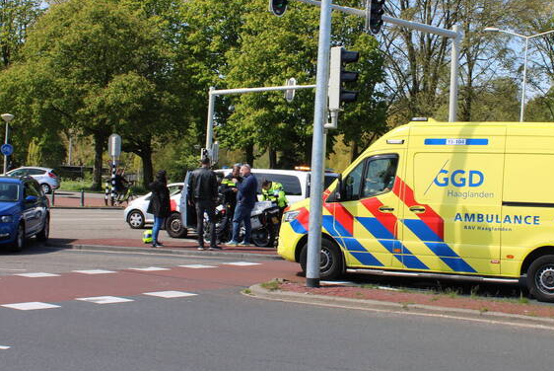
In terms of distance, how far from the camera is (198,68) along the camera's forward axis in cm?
5055

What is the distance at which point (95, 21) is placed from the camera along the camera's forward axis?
164ft

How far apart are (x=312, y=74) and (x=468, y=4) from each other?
29.2 ft

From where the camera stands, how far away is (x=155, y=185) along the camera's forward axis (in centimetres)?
1854

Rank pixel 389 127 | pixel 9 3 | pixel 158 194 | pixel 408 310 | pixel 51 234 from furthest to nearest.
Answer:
pixel 9 3
pixel 389 127
pixel 51 234
pixel 158 194
pixel 408 310

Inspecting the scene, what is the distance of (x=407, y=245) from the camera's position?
40.0 feet

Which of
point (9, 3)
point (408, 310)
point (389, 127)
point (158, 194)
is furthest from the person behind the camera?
point (9, 3)

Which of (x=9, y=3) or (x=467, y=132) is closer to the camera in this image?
(x=467, y=132)

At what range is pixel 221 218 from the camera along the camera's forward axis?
66.5 feet

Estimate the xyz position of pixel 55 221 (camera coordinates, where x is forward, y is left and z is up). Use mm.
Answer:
(28090, 7021, -1136)

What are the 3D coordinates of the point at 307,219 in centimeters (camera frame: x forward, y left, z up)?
(1313, -46, -52)

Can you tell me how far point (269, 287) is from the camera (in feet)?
39.6

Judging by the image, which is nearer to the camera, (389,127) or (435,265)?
(435,265)

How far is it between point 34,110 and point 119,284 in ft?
129

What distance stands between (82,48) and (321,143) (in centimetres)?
4083

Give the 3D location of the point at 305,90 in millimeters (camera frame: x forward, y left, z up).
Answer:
(43744, -1445, 4885)

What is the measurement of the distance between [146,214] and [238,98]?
22.3 metres

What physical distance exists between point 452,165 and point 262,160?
59417 millimetres

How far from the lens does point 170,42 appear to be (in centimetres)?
5222

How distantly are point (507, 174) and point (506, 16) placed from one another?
34.0 metres

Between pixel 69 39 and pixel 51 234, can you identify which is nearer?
pixel 51 234

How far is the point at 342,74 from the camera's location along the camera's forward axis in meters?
12.7

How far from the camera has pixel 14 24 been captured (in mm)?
57054
